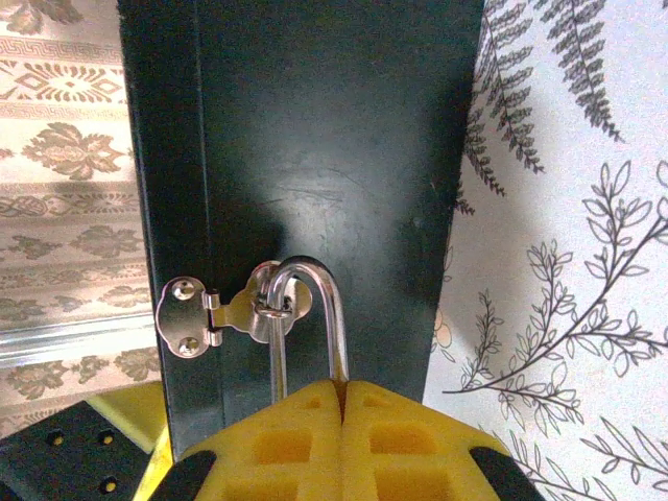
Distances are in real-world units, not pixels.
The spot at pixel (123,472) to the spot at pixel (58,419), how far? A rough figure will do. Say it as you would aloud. three centimetres
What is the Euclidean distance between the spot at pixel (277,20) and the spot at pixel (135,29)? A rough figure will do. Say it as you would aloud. three centimetres
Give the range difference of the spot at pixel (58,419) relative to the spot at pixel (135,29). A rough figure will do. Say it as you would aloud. eight centimetres
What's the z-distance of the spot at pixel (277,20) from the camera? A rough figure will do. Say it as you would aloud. nine centimetres
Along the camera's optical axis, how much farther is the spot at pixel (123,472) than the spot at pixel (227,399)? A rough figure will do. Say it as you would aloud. three centimetres
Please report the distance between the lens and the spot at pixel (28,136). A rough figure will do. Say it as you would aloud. thirty-two centimetres
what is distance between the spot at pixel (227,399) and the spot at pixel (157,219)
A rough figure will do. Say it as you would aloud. six centimetres
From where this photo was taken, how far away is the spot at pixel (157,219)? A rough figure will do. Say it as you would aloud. nine centimetres
